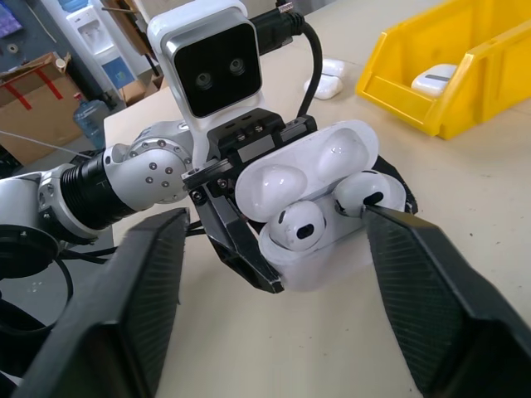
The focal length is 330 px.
From the camera, how far is the earbud at pixel x=297, y=227 (cm)? Number only.
10.7

The earbud at pixel x=297, y=227 — how wide is it in reality (cm)? Number only.
1.8

